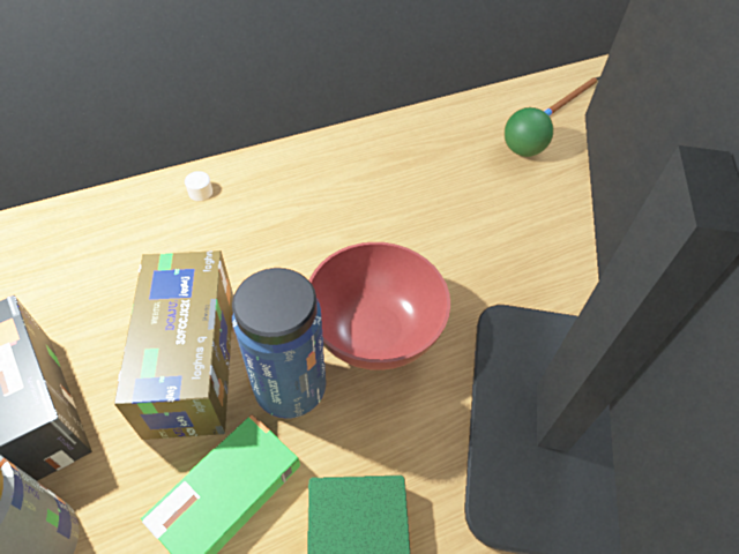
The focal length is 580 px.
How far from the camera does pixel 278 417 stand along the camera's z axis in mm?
485

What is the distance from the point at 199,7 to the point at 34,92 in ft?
0.863

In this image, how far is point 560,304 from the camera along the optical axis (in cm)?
57.0

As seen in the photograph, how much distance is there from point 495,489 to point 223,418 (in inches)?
8.88

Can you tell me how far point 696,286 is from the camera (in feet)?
0.944

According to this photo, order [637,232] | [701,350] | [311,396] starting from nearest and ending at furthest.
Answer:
[701,350] → [637,232] → [311,396]

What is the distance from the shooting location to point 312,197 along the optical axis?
2.119 feet

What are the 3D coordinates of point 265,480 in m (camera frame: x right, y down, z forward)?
(-0.079, 0.154, 0.439)

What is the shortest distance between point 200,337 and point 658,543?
1.097 feet

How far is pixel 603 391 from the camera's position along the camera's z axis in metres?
0.385

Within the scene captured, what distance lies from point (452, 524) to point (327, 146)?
44.5 centimetres

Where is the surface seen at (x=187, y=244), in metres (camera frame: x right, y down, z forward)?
(-0.189, -0.034, 0.602)

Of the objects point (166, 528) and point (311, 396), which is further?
point (311, 396)

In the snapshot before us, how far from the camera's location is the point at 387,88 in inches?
42.48

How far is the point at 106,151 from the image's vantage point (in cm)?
93.9

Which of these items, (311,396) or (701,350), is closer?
(701,350)

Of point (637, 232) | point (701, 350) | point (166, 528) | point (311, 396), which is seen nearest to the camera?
point (701, 350)

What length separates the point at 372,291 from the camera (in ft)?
1.845

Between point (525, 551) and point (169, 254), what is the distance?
0.372m

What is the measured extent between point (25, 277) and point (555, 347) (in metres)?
0.514

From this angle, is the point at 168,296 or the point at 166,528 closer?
the point at 166,528

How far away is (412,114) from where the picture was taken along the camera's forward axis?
2.421 ft

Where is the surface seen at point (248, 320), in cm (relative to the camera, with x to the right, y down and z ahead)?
(-8.1, 2.9, 38.8)
